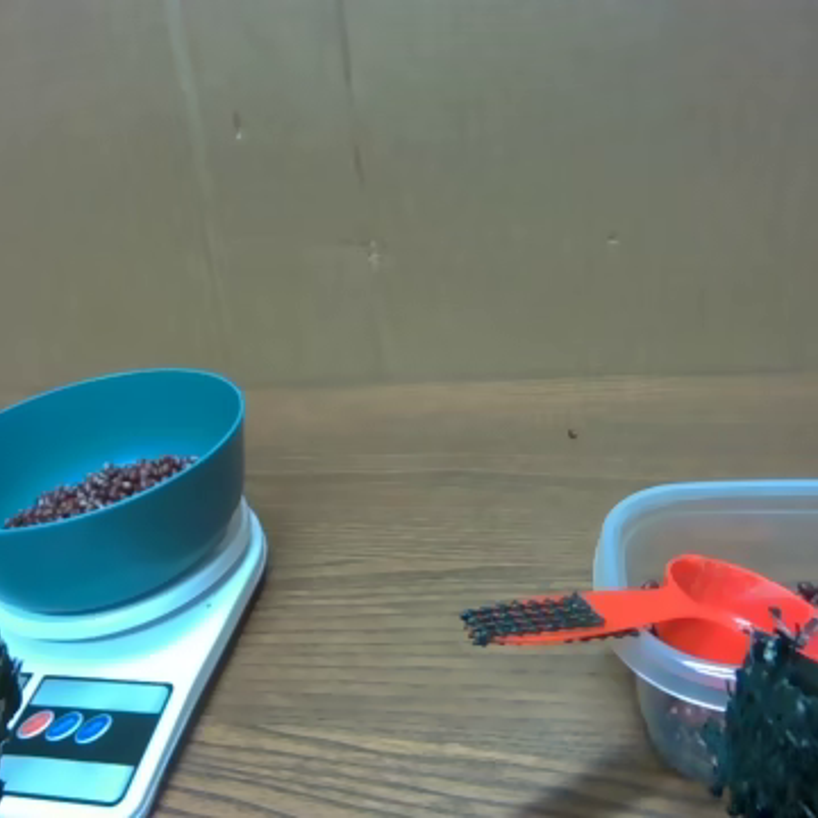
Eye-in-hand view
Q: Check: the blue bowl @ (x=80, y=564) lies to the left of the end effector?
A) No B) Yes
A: B)
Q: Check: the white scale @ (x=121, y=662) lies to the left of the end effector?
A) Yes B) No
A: A)
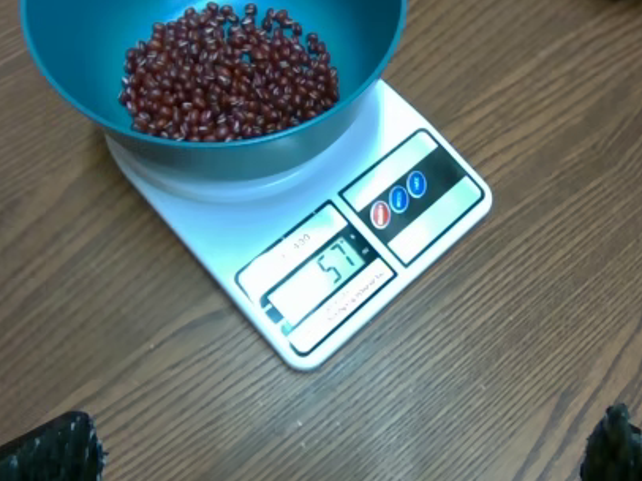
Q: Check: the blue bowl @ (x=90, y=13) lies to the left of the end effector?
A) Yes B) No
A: A)
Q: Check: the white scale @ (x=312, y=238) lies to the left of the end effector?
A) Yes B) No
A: A)
